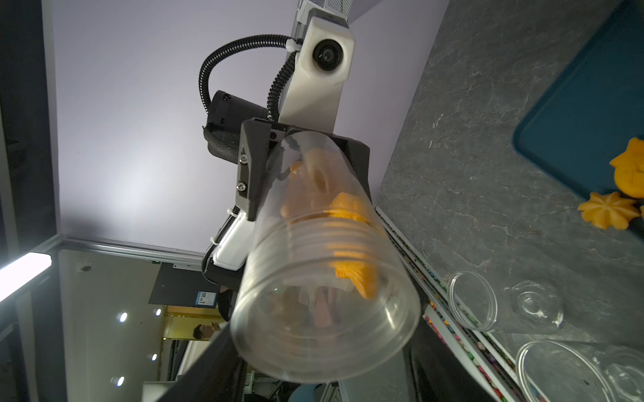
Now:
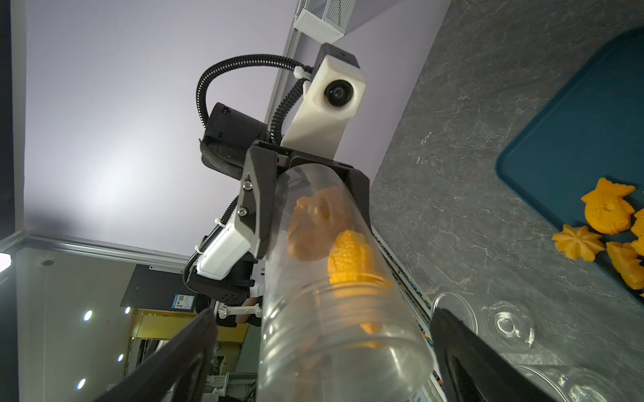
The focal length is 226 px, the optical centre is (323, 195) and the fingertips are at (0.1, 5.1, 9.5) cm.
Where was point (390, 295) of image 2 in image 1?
[375, 234]
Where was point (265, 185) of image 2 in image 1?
[257, 153]
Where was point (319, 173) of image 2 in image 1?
[317, 139]
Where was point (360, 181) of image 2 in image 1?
[359, 149]
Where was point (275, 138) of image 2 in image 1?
[272, 115]
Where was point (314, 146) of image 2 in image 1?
[311, 120]
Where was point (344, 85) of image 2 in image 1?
[332, 45]
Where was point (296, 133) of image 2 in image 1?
[292, 108]
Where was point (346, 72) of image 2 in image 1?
[333, 30]
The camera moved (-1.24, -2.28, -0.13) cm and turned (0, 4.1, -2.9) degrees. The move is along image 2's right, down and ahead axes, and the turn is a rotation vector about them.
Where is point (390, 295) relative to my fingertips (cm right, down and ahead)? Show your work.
In image 1: (375, 234)
Lens distortion: small
Corrected for the turn = (375, 234) rotated by (0, -4.1, 2.9) degrees = (356, 236)
Parallax in y = 236 − 295 = -59 px
Pixels from centre = 236 − 195 = 41 px
Depth = (focal length × move down − pixels from centre × move ahead) ÷ parallax = (226 × (-2.28) − 41 × (-0.13)) ÷ (-59) = (-515.28 − (-5.33)) ÷ (-59) = -509.95 ÷ (-59) = 8.6 cm
Right of the camera ≈ 2.6 cm
Down from the camera ≈ 3.6 cm
Offset = (right, down, depth) − fingertips = (2.6, 3.6, 8.6) − (0.1, 5.1, 9.5) = (2.5, -1.5, -0.9) cm
Between the fingers? maybe
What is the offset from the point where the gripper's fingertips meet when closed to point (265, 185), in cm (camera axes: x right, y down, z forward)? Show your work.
In image 1: (257, 153)
Lens distortion: small
Corrected for the turn = (257, 153) rotated by (0, -4.1, 2.9) degrees = (241, 148)
Parallax in y = 148 − 185 = -37 px
Pixels from centre = 148 − 195 = -47 px
Depth = (focal length × move down − pixels from centre × move ahead) ÷ parallax = (226 × (-2.28) − (-47) × (-0.13)) ÷ (-37) = (-515.28 − 6.11) ÷ (-37) = -521.39 ÷ (-37) = 14.1 cm
Right of the camera = (x − centre x) × depth ÷ focal length = (265 − 323) × 14.1 ÷ 226 = -3.6 cm
Down from the camera = (y − centre y) × depth ÷ focal length = (185 − 195) × 14.1 ÷ 226 = -0.6 cm
Offset = (right, down, depth) − fingertips = (-3.6, -0.6, 14.1) − (0.1, 5.1, 9.5) = (-3.7, -5.7, 4.6) cm
Between the fingers? no
